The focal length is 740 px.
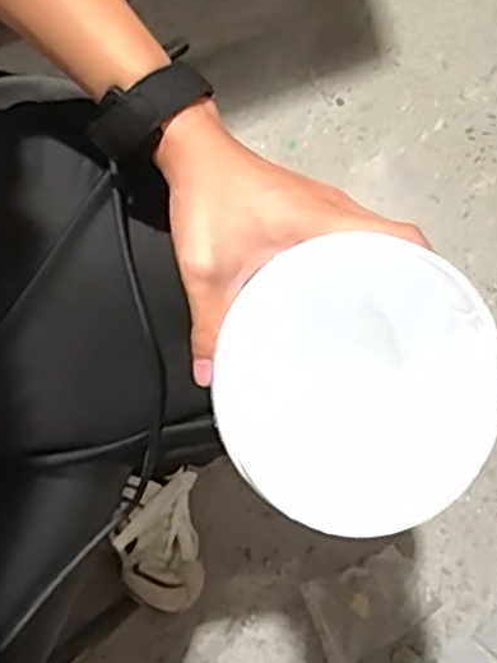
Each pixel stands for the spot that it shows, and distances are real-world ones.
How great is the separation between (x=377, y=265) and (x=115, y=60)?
0.162m

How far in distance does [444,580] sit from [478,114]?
0.568 meters

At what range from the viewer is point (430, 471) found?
33.1 centimetres

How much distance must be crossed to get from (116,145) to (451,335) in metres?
0.189

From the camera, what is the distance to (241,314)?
0.335 meters

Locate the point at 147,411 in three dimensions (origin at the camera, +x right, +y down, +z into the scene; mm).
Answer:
(-57, 44, 449)

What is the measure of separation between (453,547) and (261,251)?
63.5cm

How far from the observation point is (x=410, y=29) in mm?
940

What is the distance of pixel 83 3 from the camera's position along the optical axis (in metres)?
0.348

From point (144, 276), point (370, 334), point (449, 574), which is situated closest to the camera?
point (370, 334)

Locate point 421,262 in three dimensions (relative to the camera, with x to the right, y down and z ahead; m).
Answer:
(0.077, -0.031, 0.325)

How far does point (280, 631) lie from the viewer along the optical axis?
34.64 inches

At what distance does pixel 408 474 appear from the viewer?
0.330 meters

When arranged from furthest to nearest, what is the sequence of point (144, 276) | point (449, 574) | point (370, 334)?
point (449, 574)
point (144, 276)
point (370, 334)

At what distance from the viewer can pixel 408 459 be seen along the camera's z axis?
33.0 centimetres

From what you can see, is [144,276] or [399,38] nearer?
[144,276]

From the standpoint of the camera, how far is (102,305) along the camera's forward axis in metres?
0.439

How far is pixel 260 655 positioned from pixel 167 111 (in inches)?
27.21

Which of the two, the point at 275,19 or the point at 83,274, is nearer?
the point at 83,274

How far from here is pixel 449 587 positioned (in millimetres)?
877

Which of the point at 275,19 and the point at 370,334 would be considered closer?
the point at 370,334

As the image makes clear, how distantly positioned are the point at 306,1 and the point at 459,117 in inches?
10.24

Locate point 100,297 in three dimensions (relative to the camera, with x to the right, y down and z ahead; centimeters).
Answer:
(-8.4, -2.1, 43.8)
